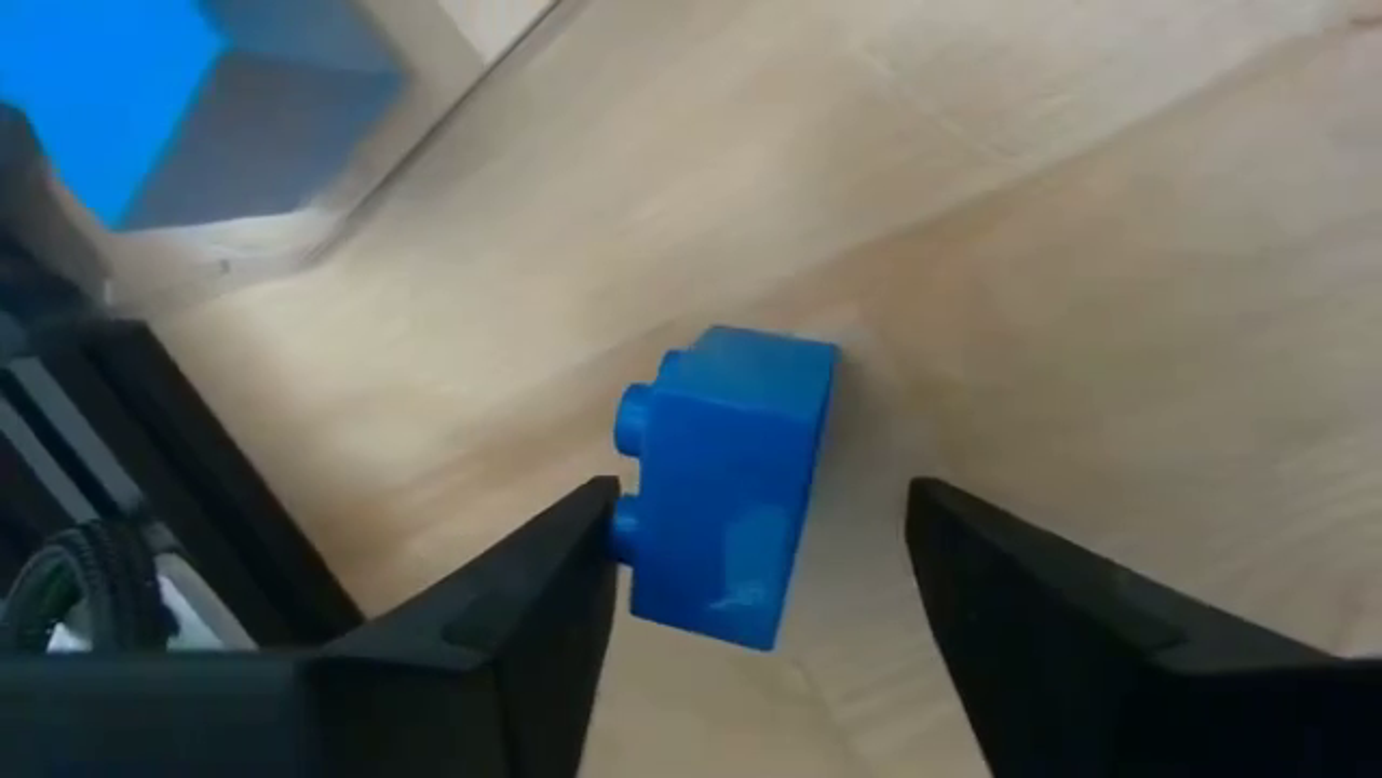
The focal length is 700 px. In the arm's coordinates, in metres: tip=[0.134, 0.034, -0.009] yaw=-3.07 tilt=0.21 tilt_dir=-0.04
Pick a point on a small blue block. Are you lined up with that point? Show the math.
Small blue block: at (735, 508)
Going straight down, the gripper lands at: (761, 517)
Offset right in the picture: about 0.000 m
Offset up in the picture: about 0.015 m
Picture right, in the arm's axes = (cos(yaw), sin(yaw)) = (cos(-3.07), sin(-3.07)) = (-0.997, -0.072)
Picture up, in the arm's axes = (-sin(yaw), cos(yaw)) = (0.072, -0.997)
Move = offset right * picture right + offset up * picture up = 0.000 * (-0.997, -0.072) + 0.015 * (0.072, -0.997) = (0.001, -0.015) m
Target = tip + move = (0.134, 0.034) + (0.001, -0.015) = (0.135, 0.019) m
Length of the move = sqrt(0.001^2 + (-0.015)^2) = 0.015 m
Lined up (within 0.02 m)? 0.015 < 0.02, so yes
